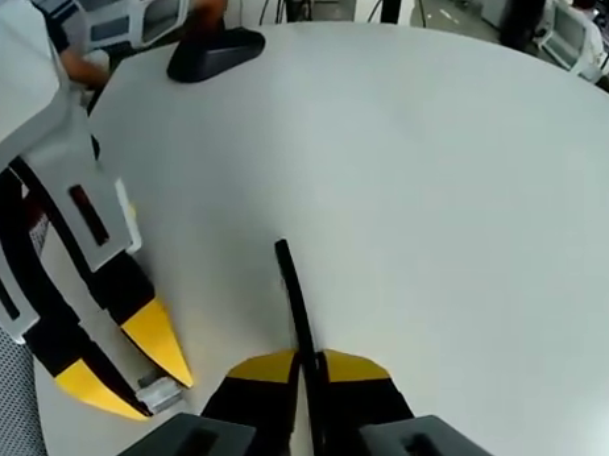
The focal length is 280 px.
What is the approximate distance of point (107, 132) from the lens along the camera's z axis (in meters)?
0.194

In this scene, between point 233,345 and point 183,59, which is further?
point 183,59

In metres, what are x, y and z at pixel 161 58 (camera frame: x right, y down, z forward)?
(-0.168, -0.197, 0.252)

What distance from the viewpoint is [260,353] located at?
0.403 ft

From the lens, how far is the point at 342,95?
209 mm

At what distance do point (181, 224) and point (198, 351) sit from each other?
7.3cm

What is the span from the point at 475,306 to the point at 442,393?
5.2 cm

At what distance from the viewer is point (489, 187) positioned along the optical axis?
0.556 feet

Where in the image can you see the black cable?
(289, 286)

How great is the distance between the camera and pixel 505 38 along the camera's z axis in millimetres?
1933

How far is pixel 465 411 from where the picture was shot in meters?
0.105

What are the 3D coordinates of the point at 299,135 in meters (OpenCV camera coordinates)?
(-0.003, -0.064, 0.186)

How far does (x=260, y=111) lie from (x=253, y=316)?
0.149m

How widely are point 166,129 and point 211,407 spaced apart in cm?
19.9

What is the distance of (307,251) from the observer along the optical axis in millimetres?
148

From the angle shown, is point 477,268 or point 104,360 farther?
point 477,268

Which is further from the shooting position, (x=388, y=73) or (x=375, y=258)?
(x=388, y=73)

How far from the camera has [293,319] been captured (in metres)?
0.129
